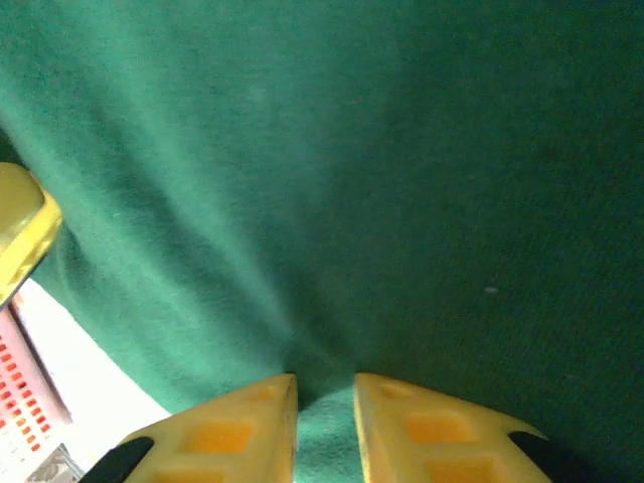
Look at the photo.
Q1. How far is point (286, 294) from me, looking through this camera in cm? Answer in a sentence.
A1. The depth is 9.3 centimeters.

Q2. Is point (199, 88) further away from the camera than point (37, 248)? Write 1 for yes and 0 for no.
A2. 0

Q3. distance from camera to point (307, 237) in cm? Tell me briefly.
A3. Roughly 8.5 centimeters.

Q4. Tell me if point (190, 321) is beyond 16 centimeters from the camera. Write 1 for yes and 0 for no.
A4. 0

Q5. Let me know the depth of point (287, 90). (Unit: cm) Answer in a sentence.
A5. The camera is 7.5 centimeters from point (287, 90).

Q6. What depth does the camera see point (101, 119) at in cm? Answer in a sentence.
A6. It's about 10.9 centimeters away.

